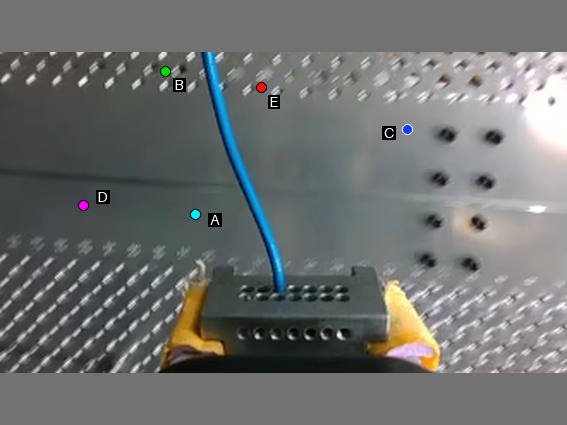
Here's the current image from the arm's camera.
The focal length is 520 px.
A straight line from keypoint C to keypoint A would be 16.7 cm long.
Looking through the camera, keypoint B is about 36.8 cm away.
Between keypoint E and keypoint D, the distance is 16.7 cm.
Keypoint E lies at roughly 36.3 cm from the camera.
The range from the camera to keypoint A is 39.3 cm.
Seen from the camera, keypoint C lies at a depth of 35.8 cm.
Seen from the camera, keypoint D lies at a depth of 40.3 cm.
